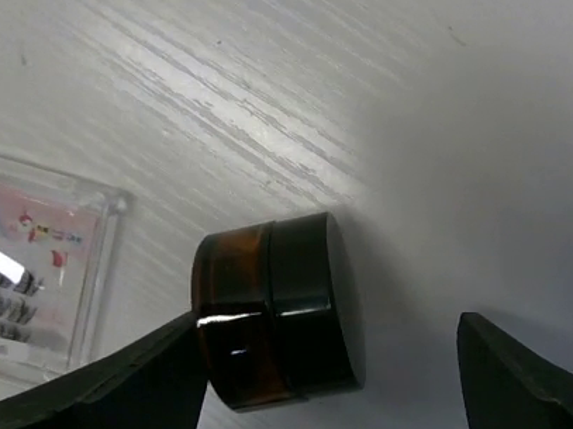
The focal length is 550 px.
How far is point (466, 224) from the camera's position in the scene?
0.149 m

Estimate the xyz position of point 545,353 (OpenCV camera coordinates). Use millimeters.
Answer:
(74, 40, 148)

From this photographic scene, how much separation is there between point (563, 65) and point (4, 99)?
15.5 cm

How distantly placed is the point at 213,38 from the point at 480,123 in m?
0.076

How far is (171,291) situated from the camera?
0.543 ft

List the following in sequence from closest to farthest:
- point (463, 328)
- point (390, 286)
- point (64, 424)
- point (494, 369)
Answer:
point (64, 424) → point (494, 369) → point (463, 328) → point (390, 286)

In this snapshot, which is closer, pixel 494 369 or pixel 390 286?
pixel 494 369

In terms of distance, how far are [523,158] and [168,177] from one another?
0.324ft

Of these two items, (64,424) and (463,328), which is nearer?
(64,424)

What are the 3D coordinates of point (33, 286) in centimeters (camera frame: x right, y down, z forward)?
(-7.5, 2.2, 17.3)

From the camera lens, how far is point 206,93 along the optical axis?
15.8 cm

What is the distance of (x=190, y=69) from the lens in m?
0.158

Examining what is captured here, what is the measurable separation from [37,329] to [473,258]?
0.131 meters

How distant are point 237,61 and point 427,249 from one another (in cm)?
7.3

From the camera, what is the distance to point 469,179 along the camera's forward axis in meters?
0.147

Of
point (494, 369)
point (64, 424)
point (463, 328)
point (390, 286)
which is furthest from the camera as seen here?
point (390, 286)

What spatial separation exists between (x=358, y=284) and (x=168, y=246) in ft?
0.183

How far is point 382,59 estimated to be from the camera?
14.9cm

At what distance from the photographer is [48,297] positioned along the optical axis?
0.172m

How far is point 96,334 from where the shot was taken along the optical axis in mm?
171

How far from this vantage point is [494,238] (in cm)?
14.7

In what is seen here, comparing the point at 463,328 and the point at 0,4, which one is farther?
the point at 0,4

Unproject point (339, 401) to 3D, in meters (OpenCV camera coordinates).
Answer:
(0.016, 0.055, 0.160)
